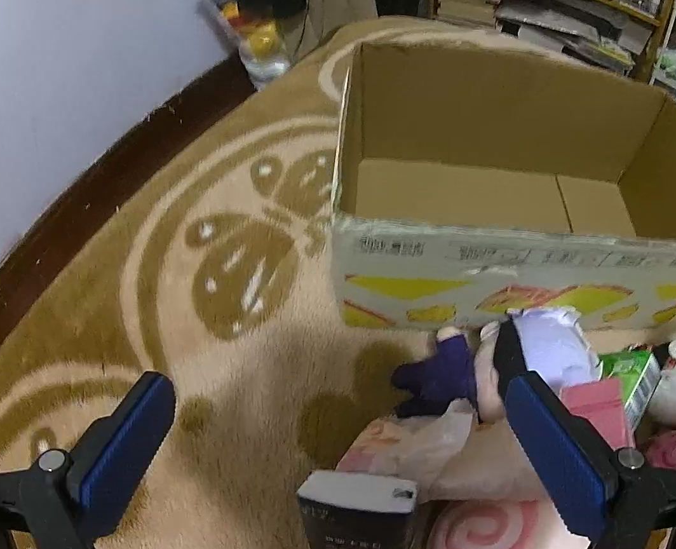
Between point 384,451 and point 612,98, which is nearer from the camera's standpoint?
point 384,451

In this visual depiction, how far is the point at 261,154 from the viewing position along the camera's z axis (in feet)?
1.14

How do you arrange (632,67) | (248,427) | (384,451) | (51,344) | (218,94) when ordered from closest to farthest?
(384,451) → (248,427) → (51,344) → (632,67) → (218,94)

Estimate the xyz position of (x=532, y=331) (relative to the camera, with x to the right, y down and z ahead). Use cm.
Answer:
(10.1, 3.0, 18.5)

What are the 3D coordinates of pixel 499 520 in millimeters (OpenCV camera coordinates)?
(68, 105, 132)

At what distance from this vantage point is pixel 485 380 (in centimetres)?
18.7

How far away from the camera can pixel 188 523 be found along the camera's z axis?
178 millimetres

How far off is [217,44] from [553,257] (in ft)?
4.21

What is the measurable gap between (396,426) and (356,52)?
21.5 centimetres

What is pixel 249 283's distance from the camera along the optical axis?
27.3 centimetres

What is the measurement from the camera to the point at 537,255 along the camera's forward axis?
0.501 ft

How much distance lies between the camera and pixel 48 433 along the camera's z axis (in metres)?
0.21

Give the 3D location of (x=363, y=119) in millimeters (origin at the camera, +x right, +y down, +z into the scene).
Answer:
(18, -111, 267)

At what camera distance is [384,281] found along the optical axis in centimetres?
18.2

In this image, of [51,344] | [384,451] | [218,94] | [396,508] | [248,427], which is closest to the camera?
[396,508]

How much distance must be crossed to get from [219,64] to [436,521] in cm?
134.2

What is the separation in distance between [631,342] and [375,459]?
0.667 feet

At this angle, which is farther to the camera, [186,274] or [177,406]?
[186,274]

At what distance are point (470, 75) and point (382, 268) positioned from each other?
0.16m

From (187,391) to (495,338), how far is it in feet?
0.61

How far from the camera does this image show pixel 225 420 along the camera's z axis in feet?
0.69

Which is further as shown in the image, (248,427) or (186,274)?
(186,274)

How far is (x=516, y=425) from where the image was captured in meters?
0.10
